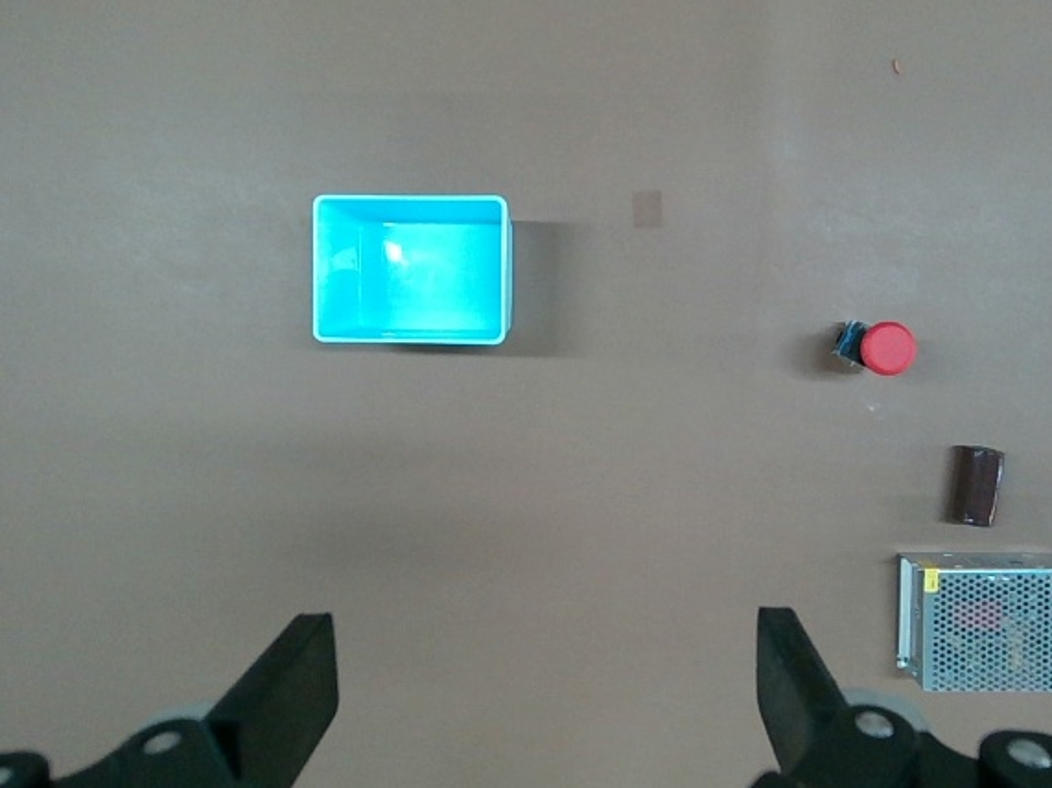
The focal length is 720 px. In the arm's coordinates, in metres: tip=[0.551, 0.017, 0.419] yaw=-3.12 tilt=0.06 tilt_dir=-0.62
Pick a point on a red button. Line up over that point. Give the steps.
Red button: pixel (885, 348)
Going straight down, the gripper lands at: (609, 405)
Error right in the picture ≈ 0.200 m
Error up in the picture ≈ 0.046 m
Picture right, in the arm's axes = (cos(yaw), sin(yaw)) = (cos(-3.12), sin(-3.12)) = (-1.000, -0.022)
Picture up, in the arm's axes = (-sin(yaw), cos(yaw)) = (0.022, -1.000)
Move = error right × picture right + error up × picture up = 0.200 × (-1.000, -0.022) + 0.046 × (0.022, -1.000) = (-0.199, -0.050) m
New position = tip + move = (0.551, 0.017) + (-0.199, -0.050) = (0.352, -0.033) m
Length of the move = √((-0.199)² + (-0.050)²) = 0.205 m
Lined up before moving (within 0.02 m)? 0.205 ≥ 0.02, so no
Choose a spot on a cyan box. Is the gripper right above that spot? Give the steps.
Cyan box: pixel (409, 332)
Going straight down, the gripper lands at: (609, 405)
Error right in the picture ≈ -0.157 m
Error up in the picture ≈ 0.064 m
Picture right, in the arm's axes = (cos(yaw), sin(yaw)) = (cos(-3.12), sin(-3.12)) = (-1.000, -0.022)
Picture up, in the arm's axes = (-sin(yaw), cos(yaw)) = (0.022, -1.000)
Move = error right × picture right + error up × picture up = -0.157 × (-1.000, -0.022) + 0.064 × (0.022, -1.000) = (0.158, -0.061) m
New position = tip + move = (0.551, 0.017) + (0.158, -0.061) = (0.709, -0.044) m
Length of the move = √(0.158² + (-0.061)²) = 0.169 m
Lined up (within 0.02 m)? 0.169 ≥ 0.02, so no
